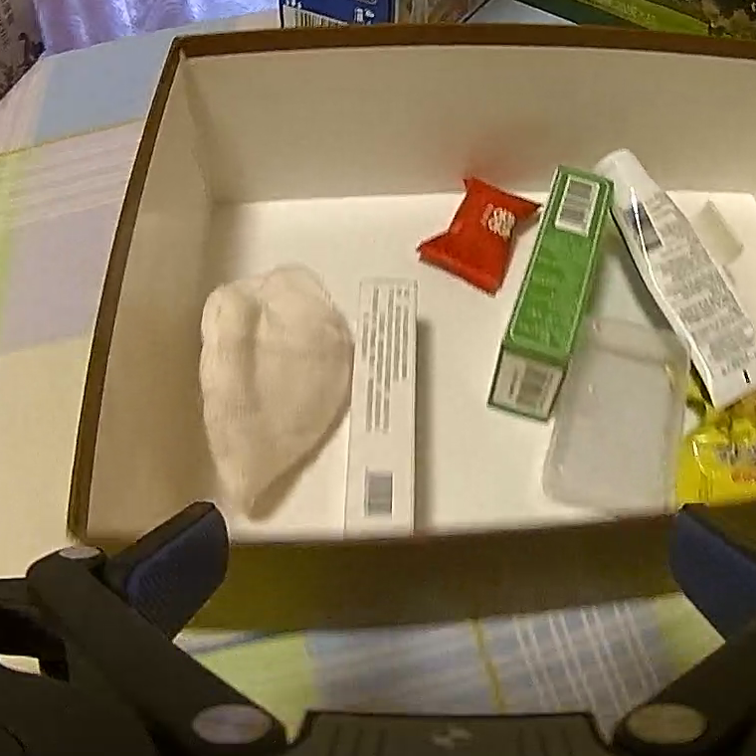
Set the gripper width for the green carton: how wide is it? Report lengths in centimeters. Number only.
3.0
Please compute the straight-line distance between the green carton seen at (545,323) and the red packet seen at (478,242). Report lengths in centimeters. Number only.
9.1
